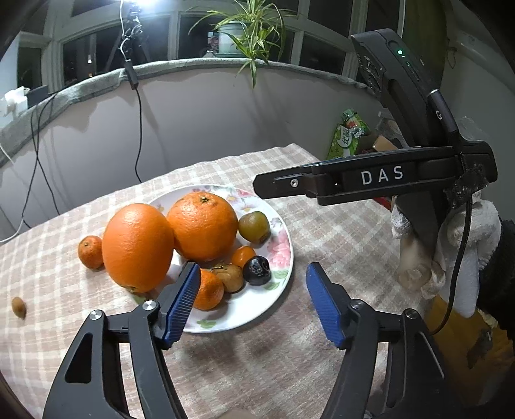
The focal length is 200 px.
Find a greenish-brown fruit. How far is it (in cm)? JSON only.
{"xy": [254, 227], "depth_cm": 19.3}
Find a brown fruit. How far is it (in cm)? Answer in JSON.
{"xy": [229, 277], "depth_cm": 16.4}
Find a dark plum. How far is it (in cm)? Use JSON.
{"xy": [257, 270], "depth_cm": 16.4}
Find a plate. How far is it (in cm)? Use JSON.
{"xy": [283, 267], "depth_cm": 17.6}
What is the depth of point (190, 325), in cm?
12.9
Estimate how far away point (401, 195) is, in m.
0.106
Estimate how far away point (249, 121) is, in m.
0.503
